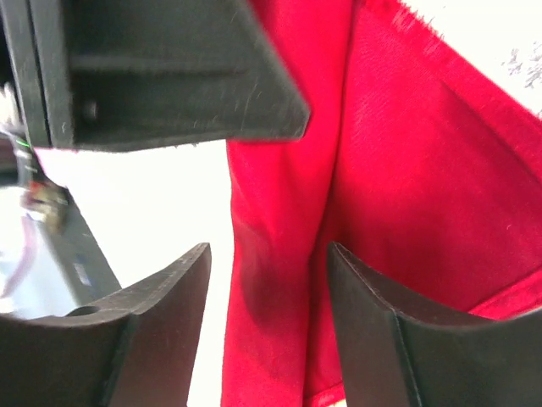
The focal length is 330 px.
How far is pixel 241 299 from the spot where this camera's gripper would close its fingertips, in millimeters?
26

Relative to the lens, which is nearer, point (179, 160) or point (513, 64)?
point (513, 64)

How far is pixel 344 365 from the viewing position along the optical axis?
115mm

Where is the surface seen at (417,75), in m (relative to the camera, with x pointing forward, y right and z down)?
(0.116, 0.052, -0.046)

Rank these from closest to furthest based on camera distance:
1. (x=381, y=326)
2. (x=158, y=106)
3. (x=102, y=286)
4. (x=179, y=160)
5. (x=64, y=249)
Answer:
(x=381, y=326) → (x=158, y=106) → (x=179, y=160) → (x=102, y=286) → (x=64, y=249)

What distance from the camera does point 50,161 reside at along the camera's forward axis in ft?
1.096

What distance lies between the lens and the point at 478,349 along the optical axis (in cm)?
4.6

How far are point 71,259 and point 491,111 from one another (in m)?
0.412

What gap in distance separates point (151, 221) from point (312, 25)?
0.613 ft

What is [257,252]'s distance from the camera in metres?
0.142

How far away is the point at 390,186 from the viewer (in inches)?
5.06

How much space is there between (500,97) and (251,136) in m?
0.080

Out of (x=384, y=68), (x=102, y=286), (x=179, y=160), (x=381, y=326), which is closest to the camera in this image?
(x=381, y=326)

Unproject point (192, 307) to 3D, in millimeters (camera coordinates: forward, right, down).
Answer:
(115, -27, 34)

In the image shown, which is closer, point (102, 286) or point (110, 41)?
point (110, 41)

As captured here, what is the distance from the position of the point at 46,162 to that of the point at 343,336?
0.351 metres

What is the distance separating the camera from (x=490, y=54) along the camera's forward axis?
0.103 m

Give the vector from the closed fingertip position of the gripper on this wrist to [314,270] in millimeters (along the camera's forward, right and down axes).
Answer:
(5, 21, 10)

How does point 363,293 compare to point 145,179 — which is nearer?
point 363,293

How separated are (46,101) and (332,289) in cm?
11.3

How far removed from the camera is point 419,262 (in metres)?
0.127

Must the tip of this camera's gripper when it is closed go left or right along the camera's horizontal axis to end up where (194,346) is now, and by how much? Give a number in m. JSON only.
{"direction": "left", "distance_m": 0.026}

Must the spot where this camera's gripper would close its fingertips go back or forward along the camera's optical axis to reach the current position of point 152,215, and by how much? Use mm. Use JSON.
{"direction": "forward", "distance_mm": 98}

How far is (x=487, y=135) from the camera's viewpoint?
0.349 feet

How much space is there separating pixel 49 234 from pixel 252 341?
0.368m

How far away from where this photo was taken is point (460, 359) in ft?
0.164

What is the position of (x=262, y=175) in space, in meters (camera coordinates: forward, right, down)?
(0.129, -0.003, -0.012)
